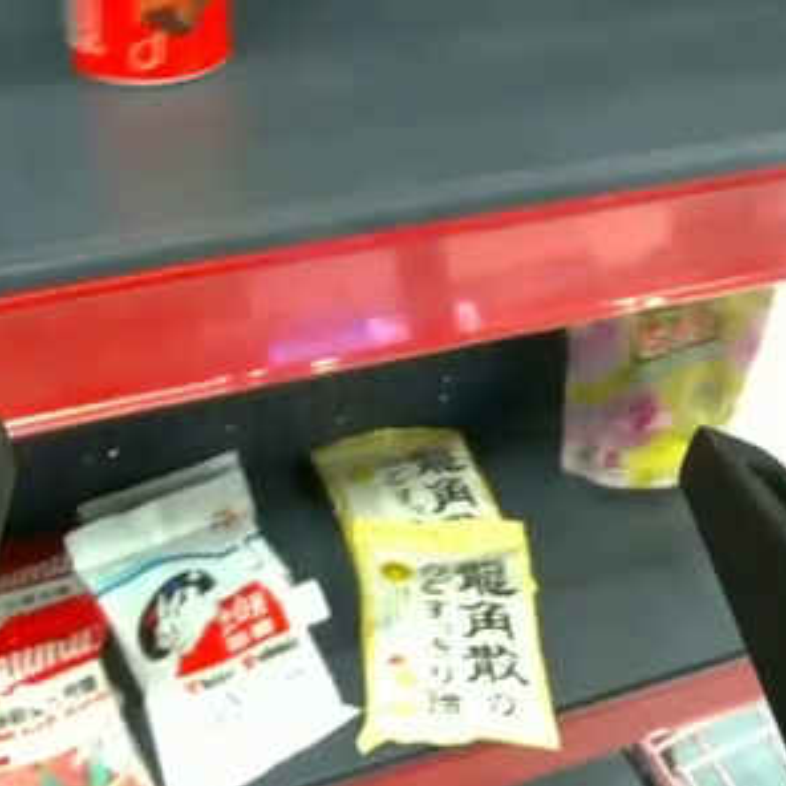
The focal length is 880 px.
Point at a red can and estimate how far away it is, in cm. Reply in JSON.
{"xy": [144, 41], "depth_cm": 32.9}
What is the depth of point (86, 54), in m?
0.338
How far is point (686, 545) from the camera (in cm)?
71.6
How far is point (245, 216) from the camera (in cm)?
25.8
